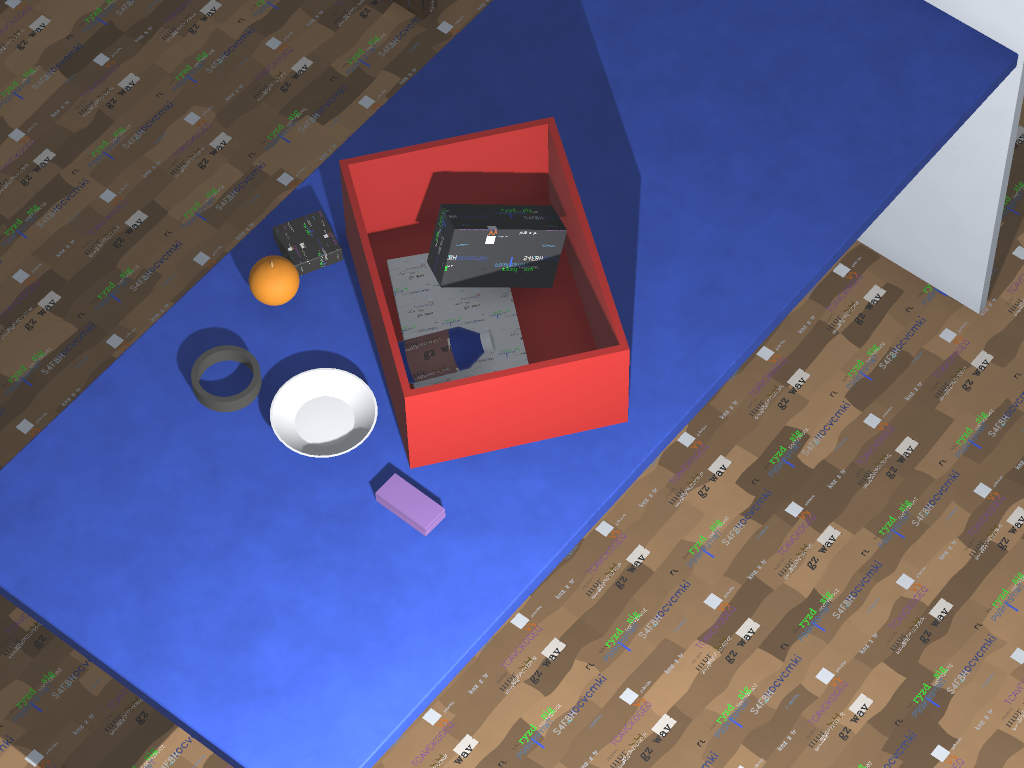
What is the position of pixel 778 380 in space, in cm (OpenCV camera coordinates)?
(42.4, -0.6, 515.8)

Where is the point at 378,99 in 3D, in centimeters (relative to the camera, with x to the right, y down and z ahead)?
(-22.6, -48.3, 549.4)

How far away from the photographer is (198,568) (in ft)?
13.885

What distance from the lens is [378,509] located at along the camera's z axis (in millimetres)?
4278

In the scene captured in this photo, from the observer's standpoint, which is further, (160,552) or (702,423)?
(702,423)

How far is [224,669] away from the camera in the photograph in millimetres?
4147

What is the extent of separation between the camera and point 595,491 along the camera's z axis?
4.289 metres

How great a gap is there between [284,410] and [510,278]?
1.176 ft

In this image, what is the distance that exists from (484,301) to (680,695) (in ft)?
2.495

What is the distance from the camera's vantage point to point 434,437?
4.266 meters

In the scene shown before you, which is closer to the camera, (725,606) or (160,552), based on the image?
(160,552)

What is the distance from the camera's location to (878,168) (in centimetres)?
458.3

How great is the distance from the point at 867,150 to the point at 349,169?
755mm

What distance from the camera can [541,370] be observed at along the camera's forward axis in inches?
165.30

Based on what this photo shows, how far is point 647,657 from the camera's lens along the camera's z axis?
4.880 metres

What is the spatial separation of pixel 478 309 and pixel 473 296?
23 mm

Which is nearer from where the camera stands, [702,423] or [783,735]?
[783,735]

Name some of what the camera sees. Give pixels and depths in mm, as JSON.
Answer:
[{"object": "block", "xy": [410, 504], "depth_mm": 4258}]
